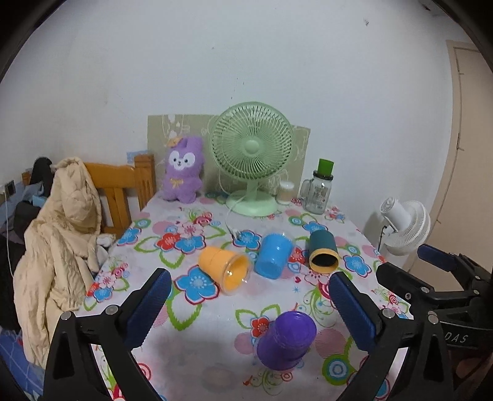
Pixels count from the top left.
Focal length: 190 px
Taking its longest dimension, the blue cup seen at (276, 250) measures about 0.092 meters.
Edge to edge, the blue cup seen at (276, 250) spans 0.056 meters.
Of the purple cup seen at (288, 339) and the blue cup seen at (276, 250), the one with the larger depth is the blue cup.
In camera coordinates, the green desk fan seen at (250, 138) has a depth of 0.429 meters.
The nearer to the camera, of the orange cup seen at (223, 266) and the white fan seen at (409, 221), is the orange cup.
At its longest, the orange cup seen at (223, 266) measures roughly 0.095 meters.
